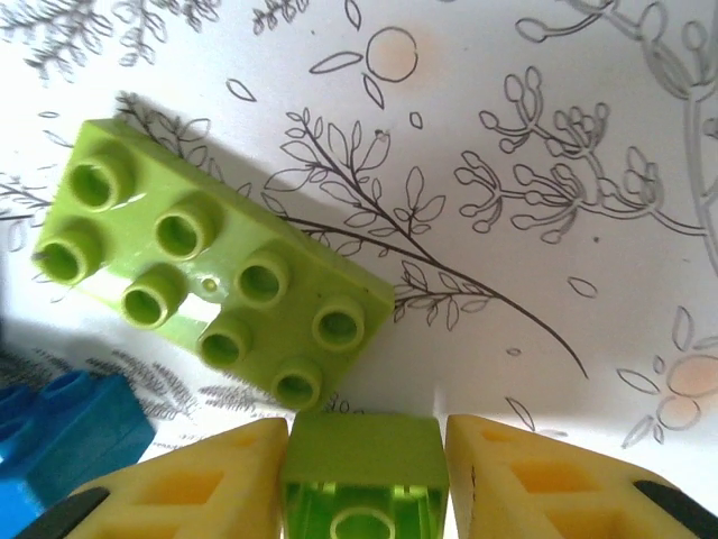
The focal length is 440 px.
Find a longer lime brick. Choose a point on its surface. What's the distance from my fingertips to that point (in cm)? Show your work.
Where the fingertips would meet: pixel (367, 436), depth ~ 9.3 cm
Longer lime brick: pixel (213, 274), depth ~ 8.2 cm
Forward = object depth - fingertip depth = 8.2 - 9.3 = -1.1 cm
Right of the fingertips ~ -2.9 cm
Down from the fingertips ~ -3.5 cm
Straight-line distance = sqrt(forward**2 + right**2 + down**2) = sqrt((-1.1)**2 + (-2.9)**2 + (-3.5)**2) = 4.7 cm
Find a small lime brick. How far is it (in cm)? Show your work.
Pixel: (360, 450)
Edge pixels: (283, 474), (447, 474)
Apparent span = 447 - 283 = 164 px
Physical span ~ 3.1 cm
Depth = focal length * physical span / apparent span = 440 * 3.1 / 164 = 8.3 cm
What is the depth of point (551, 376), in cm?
9.7
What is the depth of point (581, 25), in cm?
7.3
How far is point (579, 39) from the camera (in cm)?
7.4
